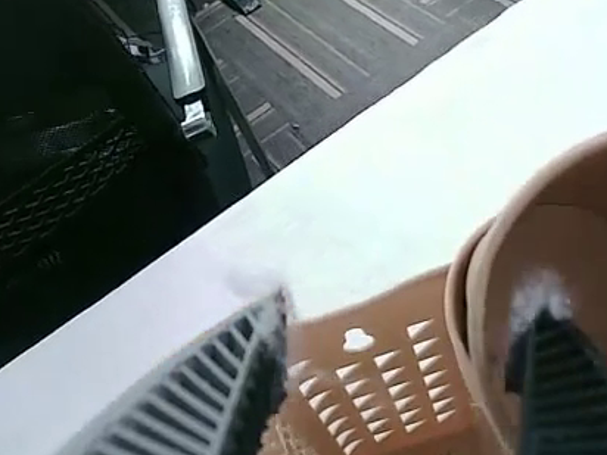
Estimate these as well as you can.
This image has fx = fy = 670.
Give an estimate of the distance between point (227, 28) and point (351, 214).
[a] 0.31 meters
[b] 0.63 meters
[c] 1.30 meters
[c] 1.30 meters
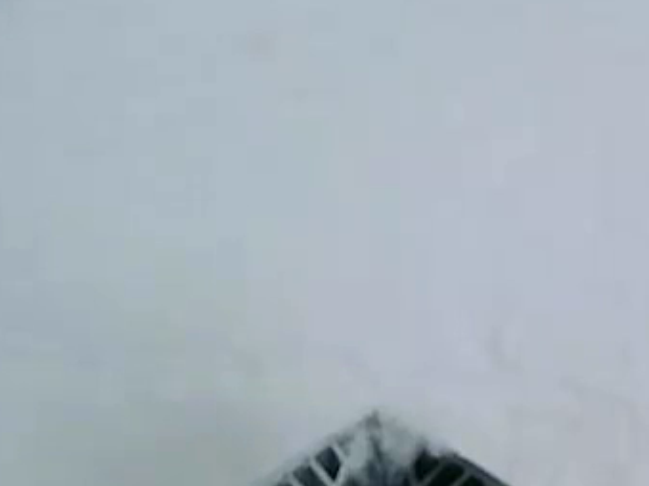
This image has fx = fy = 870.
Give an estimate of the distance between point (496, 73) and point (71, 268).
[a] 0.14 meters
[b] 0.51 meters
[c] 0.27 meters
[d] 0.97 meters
[a] 0.14 meters
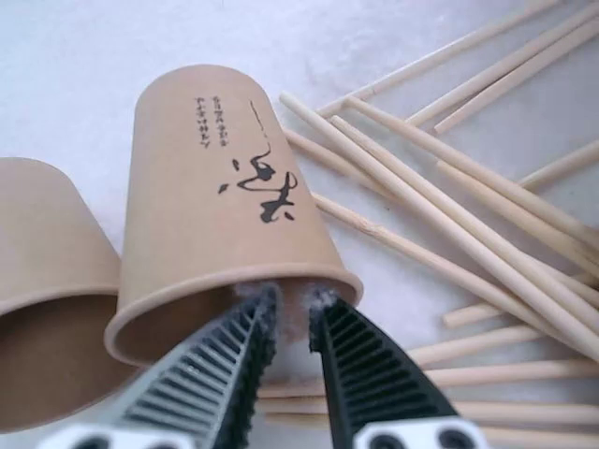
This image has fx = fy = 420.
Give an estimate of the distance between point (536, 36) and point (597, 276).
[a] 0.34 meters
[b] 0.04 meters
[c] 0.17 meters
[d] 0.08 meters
[d] 0.08 meters
